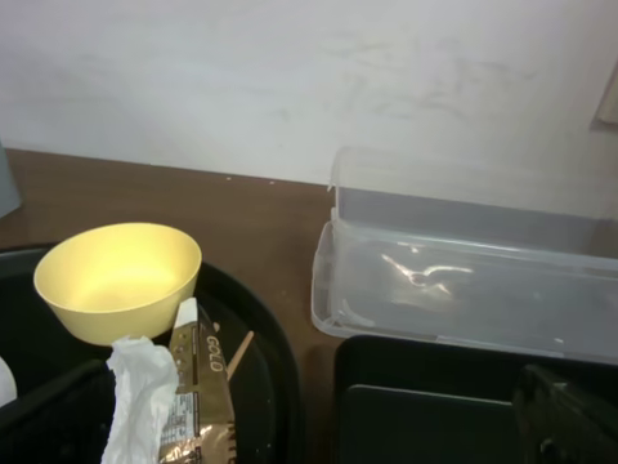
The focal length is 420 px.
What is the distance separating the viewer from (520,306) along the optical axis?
327 mm

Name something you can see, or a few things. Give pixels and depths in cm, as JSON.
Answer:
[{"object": "pale wall", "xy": [291, 77], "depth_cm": 55.8}]

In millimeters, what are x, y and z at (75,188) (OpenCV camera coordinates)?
(-305, -56, 544)

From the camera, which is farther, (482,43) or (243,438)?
(482,43)

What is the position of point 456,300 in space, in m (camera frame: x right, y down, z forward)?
(0.118, 0.055, 0.332)

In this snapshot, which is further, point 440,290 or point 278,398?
point 440,290

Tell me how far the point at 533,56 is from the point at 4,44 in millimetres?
705

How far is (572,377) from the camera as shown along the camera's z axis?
28.5 cm

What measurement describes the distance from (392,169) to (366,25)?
20.0 centimetres

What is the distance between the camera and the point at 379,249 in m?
0.301

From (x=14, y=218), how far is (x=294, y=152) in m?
0.355

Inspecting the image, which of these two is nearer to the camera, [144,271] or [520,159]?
[144,271]

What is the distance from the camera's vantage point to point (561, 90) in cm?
53.2

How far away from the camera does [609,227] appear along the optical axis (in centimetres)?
45.7

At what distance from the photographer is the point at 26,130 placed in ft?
2.072

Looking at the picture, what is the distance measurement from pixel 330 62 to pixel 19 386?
47.4 centimetres

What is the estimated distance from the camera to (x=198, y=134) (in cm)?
60.9

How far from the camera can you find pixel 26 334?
1.049 ft
